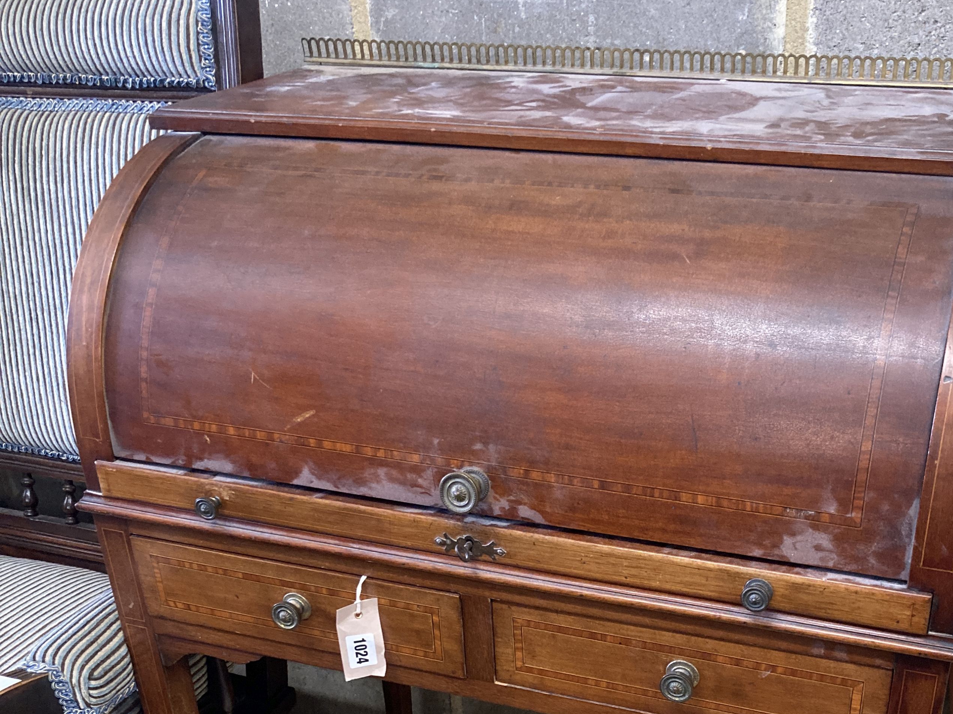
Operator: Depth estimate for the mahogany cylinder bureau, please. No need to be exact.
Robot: 1.3 m.
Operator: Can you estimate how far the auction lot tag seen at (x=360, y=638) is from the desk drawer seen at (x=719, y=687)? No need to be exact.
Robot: 0.3 m.
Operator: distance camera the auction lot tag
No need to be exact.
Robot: 1.4 m.
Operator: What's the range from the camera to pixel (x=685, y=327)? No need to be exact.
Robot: 1.3 m.
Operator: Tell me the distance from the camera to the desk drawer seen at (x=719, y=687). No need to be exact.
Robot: 1.3 m.
